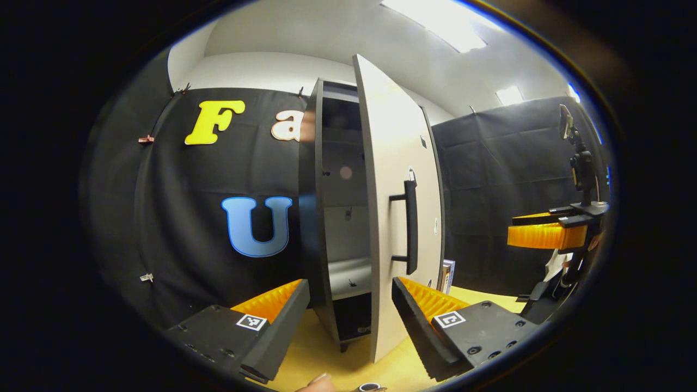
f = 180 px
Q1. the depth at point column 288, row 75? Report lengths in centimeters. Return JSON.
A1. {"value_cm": 95.1}

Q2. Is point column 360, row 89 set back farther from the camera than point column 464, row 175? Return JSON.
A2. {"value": false}

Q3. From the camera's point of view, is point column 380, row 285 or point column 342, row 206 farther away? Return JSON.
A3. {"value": "point column 342, row 206"}

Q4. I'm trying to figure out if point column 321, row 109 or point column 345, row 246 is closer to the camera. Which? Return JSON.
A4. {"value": "point column 321, row 109"}

